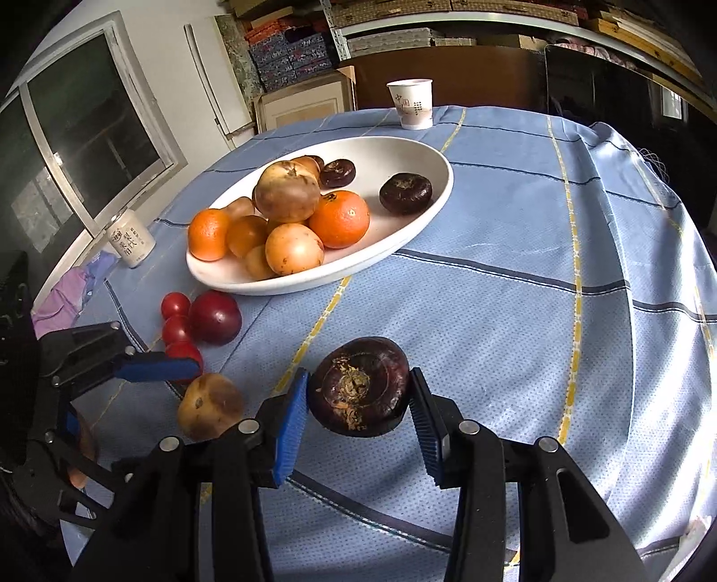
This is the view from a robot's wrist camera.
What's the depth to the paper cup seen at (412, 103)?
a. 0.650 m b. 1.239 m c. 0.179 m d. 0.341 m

d.

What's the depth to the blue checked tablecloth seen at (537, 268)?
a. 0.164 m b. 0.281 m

a.

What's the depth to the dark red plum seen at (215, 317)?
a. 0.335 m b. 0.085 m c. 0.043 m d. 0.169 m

d.

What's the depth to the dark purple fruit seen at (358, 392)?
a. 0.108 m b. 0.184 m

a.

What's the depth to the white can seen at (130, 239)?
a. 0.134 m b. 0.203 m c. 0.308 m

c.

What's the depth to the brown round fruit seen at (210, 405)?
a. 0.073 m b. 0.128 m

b.

